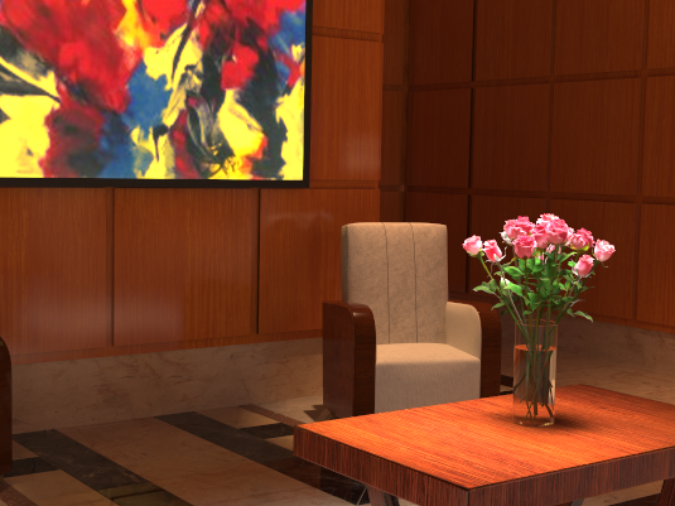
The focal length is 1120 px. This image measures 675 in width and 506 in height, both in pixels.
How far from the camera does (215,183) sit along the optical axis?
216 inches

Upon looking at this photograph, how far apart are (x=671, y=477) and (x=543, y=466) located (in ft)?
1.46

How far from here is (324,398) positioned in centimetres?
557

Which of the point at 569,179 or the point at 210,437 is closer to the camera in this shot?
the point at 210,437

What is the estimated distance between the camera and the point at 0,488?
14.0 feet

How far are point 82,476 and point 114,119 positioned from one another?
5.47 feet

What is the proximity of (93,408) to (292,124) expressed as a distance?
1722 millimetres

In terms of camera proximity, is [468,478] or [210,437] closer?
[468,478]

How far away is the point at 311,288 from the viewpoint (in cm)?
595

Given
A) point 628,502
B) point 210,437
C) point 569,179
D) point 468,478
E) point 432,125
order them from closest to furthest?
point 468,478, point 628,502, point 210,437, point 569,179, point 432,125

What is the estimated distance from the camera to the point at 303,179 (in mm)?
5790

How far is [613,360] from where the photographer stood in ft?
24.2

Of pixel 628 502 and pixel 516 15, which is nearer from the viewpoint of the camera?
pixel 628 502

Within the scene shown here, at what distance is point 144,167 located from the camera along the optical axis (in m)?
5.27

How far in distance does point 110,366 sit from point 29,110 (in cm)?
127

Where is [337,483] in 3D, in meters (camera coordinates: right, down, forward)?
(0.00, 0.91, 4.41)

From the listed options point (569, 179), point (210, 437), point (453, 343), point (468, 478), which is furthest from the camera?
point (569, 179)

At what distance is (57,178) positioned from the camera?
16.5 feet

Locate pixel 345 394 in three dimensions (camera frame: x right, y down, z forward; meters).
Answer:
(0.04, 0.66, 5.23)

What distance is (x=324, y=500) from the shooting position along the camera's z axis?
419 centimetres

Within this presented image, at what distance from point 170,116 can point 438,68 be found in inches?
149

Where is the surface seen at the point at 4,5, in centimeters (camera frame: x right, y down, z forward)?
(-143, -107, 484)

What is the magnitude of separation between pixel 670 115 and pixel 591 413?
13.3 ft
